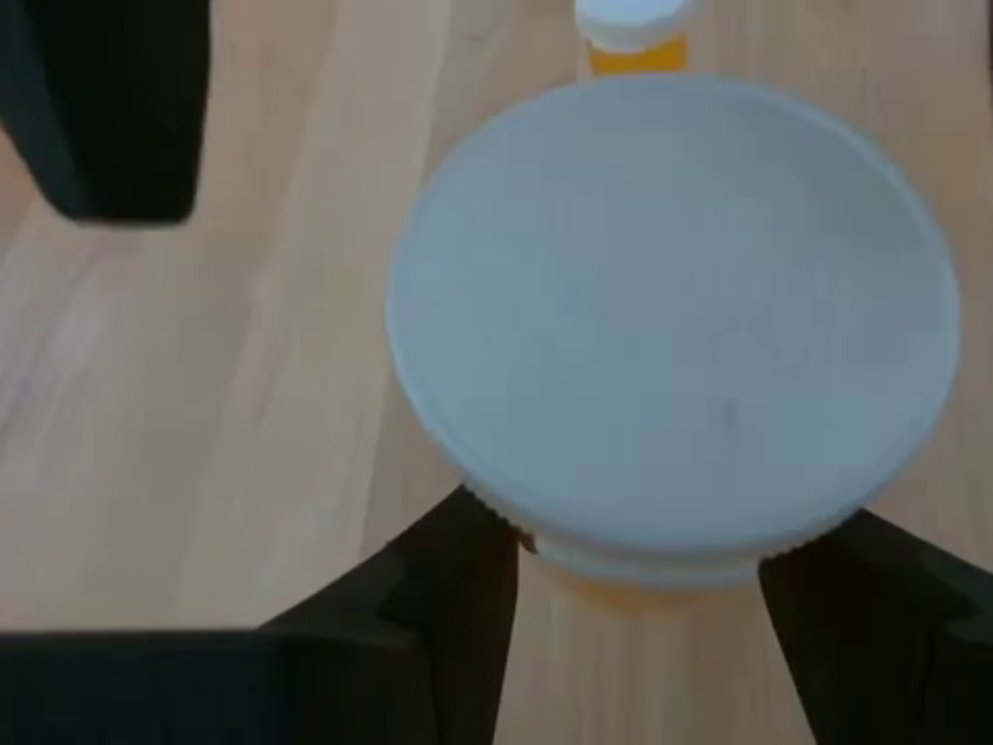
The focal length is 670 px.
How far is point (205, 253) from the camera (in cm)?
20.8
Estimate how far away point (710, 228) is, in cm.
5.3
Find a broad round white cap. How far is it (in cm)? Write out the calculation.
Pixel: (677, 296)
Edges: (504, 112), (844, 516)
Size in the image = √((844 - 504)² + (516 - 112)²) = 528 px
Actual size ≈ 4.3 cm
Distance from the camera = focal length · actual size / size in the image = 670 · 4.3 / 528 = 5.5 cm
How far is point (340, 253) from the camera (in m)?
0.20
